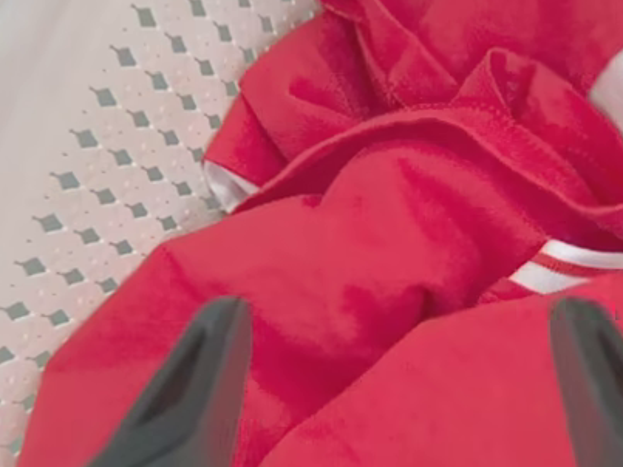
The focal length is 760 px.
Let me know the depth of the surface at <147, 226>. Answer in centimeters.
28.0
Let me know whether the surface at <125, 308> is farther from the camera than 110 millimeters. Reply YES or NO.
YES
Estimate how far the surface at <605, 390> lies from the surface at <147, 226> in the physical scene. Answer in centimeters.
22.2
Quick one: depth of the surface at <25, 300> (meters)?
0.242
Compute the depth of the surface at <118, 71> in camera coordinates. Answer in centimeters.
24.4
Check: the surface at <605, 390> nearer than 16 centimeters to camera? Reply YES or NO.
YES
